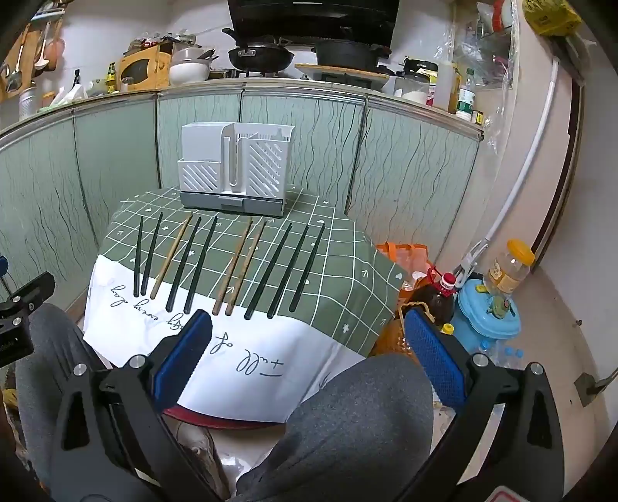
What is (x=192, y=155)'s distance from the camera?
1.457 ft

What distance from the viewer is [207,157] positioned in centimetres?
44.2

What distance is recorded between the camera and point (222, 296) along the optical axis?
0.986 ft

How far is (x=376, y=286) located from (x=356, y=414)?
251mm

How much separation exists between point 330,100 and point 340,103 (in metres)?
0.038

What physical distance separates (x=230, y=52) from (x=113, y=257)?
1.053m

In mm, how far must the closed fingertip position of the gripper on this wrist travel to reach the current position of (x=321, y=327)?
193

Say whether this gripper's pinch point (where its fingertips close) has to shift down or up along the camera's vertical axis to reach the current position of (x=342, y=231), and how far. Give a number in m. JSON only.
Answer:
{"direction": "up", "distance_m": 0.069}

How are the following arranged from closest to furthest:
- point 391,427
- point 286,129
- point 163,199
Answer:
point 391,427 < point 286,129 < point 163,199

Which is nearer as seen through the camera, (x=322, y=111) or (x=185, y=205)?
(x=185, y=205)

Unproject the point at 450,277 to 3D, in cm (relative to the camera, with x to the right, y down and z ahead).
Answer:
(42.3, 8.9, 60.4)

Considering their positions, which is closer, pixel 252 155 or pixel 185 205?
pixel 252 155

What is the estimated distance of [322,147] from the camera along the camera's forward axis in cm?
78.9

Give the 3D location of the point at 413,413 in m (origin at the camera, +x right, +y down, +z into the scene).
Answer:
(0.099, 0.154, 0.163)

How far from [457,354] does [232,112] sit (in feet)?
3.124

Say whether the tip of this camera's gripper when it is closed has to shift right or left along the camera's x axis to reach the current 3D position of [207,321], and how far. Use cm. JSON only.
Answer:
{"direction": "left", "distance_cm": 4.7}

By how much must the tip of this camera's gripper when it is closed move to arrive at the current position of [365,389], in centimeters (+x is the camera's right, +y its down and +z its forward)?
(5.7, 10.3, 6.8)

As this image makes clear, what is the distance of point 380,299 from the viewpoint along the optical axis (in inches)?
15.78

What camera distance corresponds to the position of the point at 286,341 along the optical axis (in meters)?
0.270

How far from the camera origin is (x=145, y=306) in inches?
10.22

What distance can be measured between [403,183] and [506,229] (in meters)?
0.413

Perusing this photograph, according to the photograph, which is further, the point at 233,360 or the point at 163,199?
the point at 163,199

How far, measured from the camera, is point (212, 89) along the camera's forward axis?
2.376 feet

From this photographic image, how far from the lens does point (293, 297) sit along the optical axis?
0.320 m

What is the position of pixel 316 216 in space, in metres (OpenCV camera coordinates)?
(0.024, -0.068, 0.532)

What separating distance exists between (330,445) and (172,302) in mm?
253

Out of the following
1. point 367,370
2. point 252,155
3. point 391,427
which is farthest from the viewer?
point 252,155
